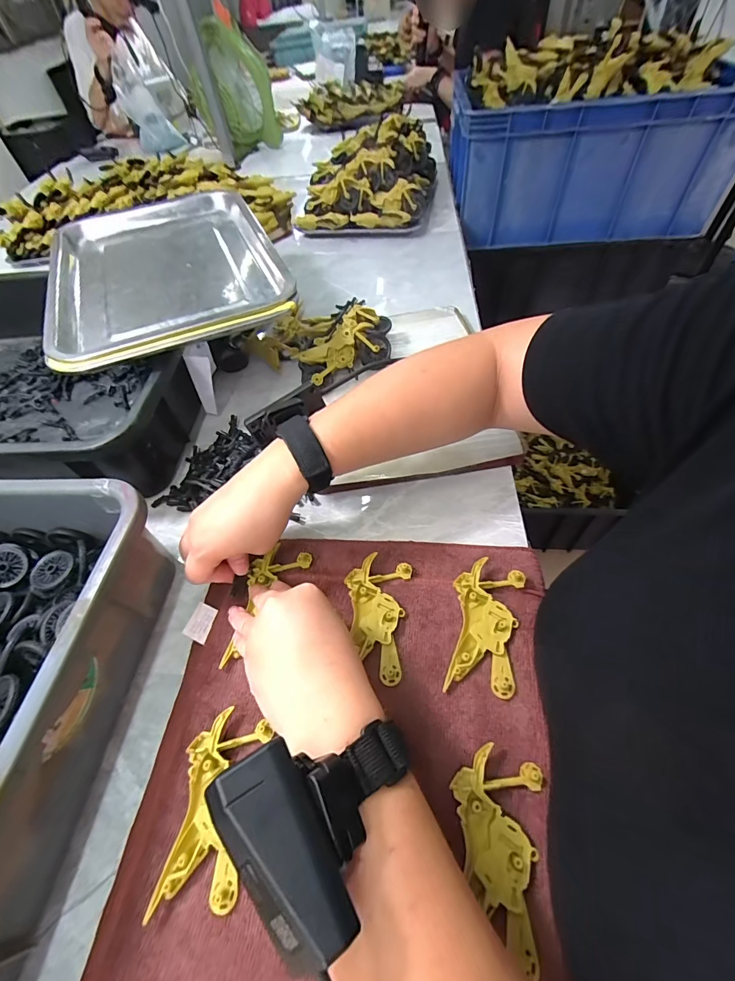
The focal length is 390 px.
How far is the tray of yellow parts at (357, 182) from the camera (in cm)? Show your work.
Opposite edges: (310, 176), (436, 175)
Real span ≈ 25.3 cm
Span in pixels = √((436 - 310)² + (176 - 175)²) = 126 px
Depth = focal length × real span / span in pixels = 390 × 25.3 / 126 = 78.3 cm
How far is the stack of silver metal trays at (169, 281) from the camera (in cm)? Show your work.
Opposite edges: (42, 343), (293, 278)
Real span ≈ 32.7 cm
Span in pixels = √((293 - 42)² + (343 - 278)²) = 259 px
Depth = focal length × real span / span in pixels = 390 × 32.7 / 259 = 49.2 cm
